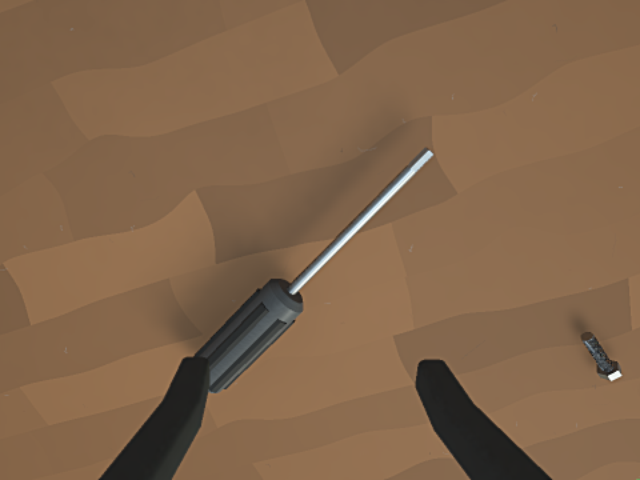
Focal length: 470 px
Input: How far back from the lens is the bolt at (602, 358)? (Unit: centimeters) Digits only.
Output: 24.3
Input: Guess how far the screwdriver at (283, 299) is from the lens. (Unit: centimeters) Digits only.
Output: 20.5
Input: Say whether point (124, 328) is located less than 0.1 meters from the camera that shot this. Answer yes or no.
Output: no
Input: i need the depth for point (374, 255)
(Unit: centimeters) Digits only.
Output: 22.2
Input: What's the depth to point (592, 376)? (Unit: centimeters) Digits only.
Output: 25.6
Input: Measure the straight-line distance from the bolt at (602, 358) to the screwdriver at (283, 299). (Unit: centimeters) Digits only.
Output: 16.1
